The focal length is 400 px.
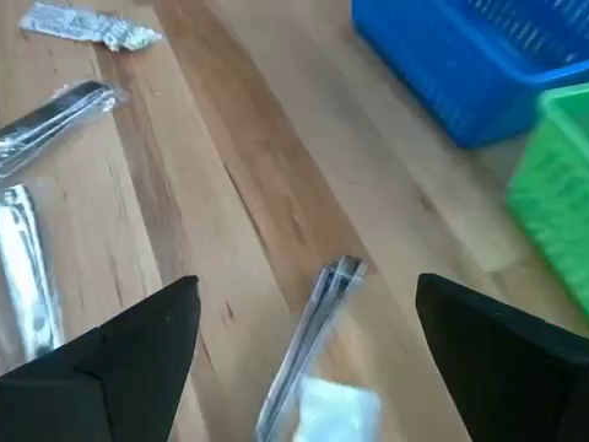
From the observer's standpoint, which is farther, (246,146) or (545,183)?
(246,146)

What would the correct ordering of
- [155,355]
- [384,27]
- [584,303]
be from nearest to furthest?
1. [155,355]
2. [584,303]
3. [384,27]

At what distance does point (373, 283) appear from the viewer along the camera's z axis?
0.171 metres

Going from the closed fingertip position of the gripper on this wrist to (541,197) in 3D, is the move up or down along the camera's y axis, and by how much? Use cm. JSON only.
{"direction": "up", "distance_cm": 2.9}

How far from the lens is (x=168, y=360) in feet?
0.264

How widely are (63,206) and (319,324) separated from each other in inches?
4.93

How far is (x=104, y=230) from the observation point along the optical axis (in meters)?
0.171

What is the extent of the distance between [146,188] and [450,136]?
16.2cm

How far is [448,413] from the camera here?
0.482 feet

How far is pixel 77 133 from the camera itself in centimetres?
19.8

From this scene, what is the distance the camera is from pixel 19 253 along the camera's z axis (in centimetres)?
15.1

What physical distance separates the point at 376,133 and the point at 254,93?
7.2cm

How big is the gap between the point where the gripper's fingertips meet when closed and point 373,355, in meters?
0.062

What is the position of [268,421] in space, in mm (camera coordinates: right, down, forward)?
(-9, 70, 137)

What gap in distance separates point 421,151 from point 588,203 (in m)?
0.082

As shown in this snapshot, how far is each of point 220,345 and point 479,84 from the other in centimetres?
15.9

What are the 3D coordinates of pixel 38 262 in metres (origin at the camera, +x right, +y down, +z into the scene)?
(-0.101, 0.016, 0.152)

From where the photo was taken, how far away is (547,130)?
156 mm

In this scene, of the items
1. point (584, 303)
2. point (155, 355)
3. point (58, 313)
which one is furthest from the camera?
point (584, 303)

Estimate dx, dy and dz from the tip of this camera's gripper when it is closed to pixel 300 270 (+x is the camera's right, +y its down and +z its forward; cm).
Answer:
(-0.4, 0.3, 6.1)

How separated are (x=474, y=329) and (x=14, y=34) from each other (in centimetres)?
29.2

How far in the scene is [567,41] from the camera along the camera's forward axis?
23.8 centimetres

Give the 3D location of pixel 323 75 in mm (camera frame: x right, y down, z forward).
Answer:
(17, -88, 241)

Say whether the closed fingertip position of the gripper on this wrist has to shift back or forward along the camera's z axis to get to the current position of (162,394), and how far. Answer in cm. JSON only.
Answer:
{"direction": "back", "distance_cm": 3.1}

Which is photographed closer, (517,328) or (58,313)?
(517,328)

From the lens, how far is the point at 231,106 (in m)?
0.219

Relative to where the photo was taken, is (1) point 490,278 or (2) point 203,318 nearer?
(2) point 203,318
